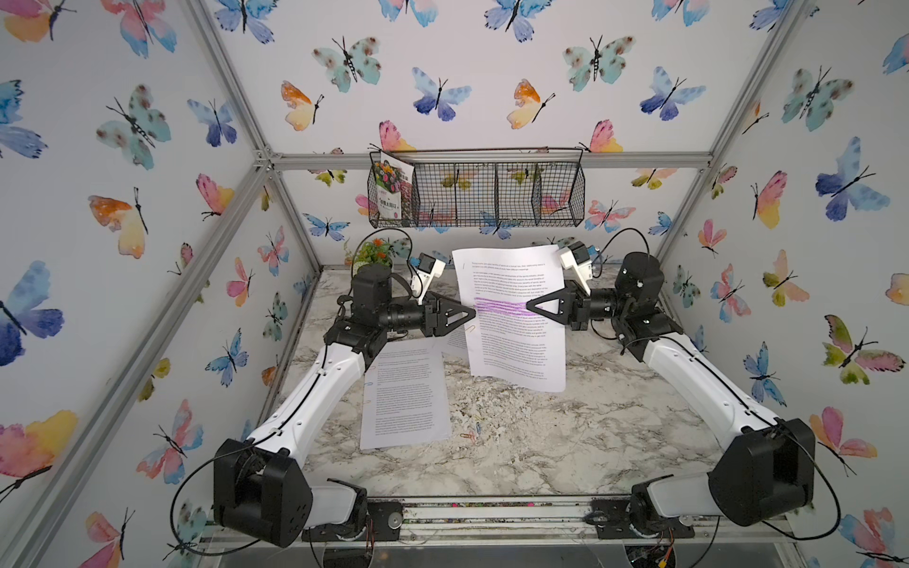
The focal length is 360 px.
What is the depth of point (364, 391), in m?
0.94
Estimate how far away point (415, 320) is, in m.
0.65
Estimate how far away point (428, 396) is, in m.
0.93
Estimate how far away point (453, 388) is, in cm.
95.0
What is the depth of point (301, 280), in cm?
119.8
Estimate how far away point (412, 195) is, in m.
0.90
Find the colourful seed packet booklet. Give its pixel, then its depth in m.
(389, 183), 0.916 m
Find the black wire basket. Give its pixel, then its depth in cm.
(443, 188), 100.1 cm
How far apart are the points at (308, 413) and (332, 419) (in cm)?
48.6
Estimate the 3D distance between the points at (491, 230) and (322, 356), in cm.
76.4
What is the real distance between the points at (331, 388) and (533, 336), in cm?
37.5
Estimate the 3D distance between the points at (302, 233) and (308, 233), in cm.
2.7
